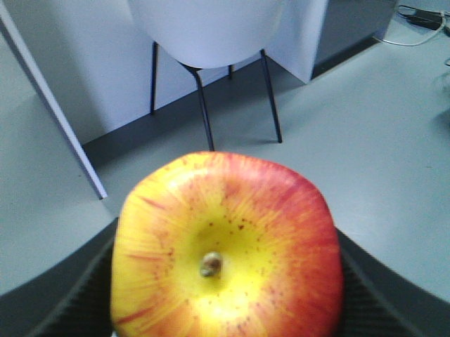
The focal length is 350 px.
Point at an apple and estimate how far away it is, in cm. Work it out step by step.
Position in the image: (228, 246)
Edge pixels: (114, 244), (338, 244)
Size in the image = 338 − 114 = 224 px
Real size ≈ 6.0 cm
Depth = focal length × real size / size in the image = 350 × 6.0 / 224 = 9.4 cm
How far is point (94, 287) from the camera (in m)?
0.085
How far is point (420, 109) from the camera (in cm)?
169.2
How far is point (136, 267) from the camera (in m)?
0.089
